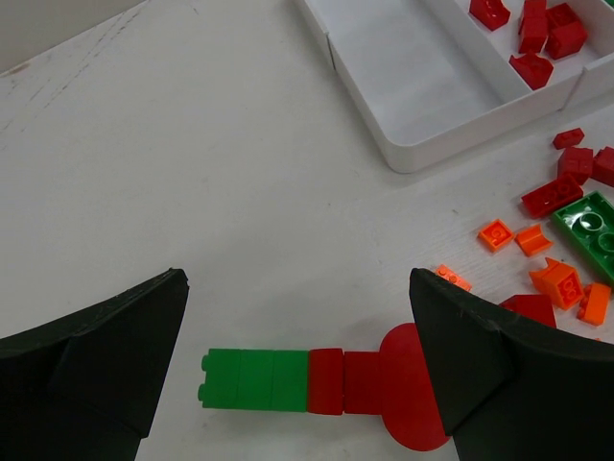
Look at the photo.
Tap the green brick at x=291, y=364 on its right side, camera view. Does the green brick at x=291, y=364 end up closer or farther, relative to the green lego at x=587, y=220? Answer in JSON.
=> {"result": "farther"}
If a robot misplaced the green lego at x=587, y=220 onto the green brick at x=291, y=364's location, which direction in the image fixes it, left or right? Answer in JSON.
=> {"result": "right"}
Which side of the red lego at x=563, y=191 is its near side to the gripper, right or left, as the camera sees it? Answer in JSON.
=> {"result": "left"}
